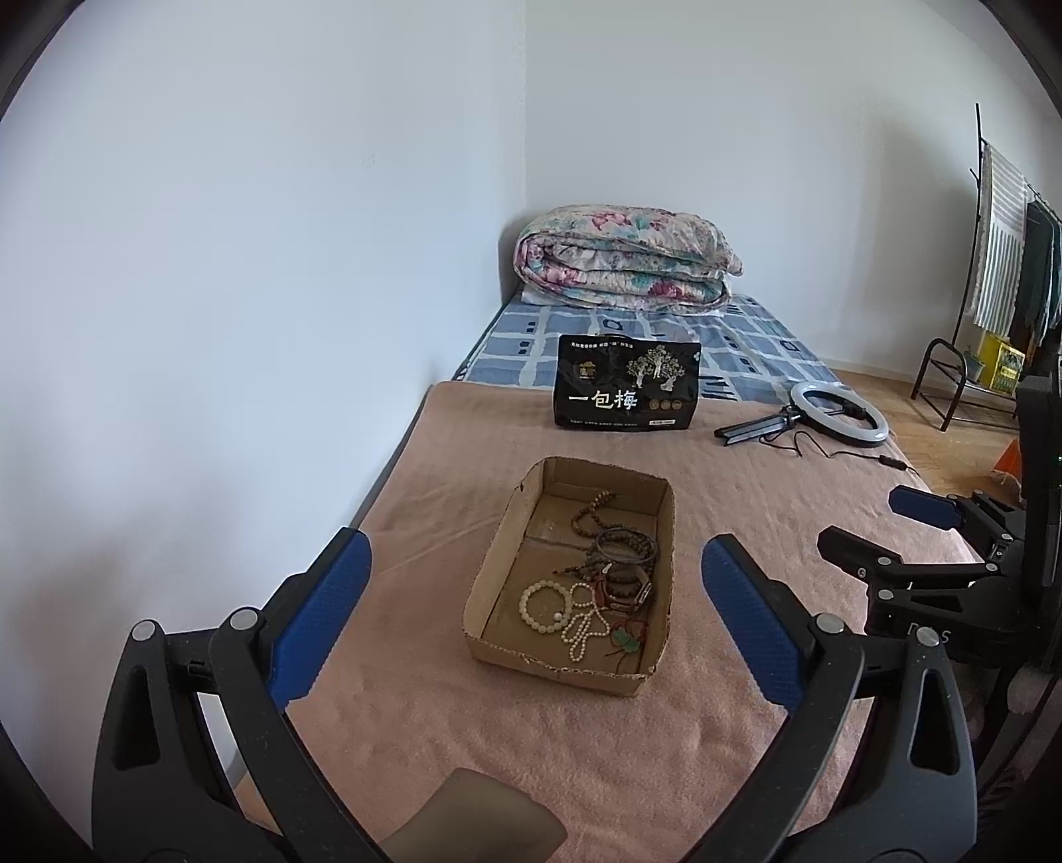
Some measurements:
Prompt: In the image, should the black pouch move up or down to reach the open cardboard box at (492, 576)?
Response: down

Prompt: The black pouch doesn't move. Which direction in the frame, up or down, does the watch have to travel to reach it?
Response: up

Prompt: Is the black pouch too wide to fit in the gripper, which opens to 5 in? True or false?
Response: true

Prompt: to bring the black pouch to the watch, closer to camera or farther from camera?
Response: closer

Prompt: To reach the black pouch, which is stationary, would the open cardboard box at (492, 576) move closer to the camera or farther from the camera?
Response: farther

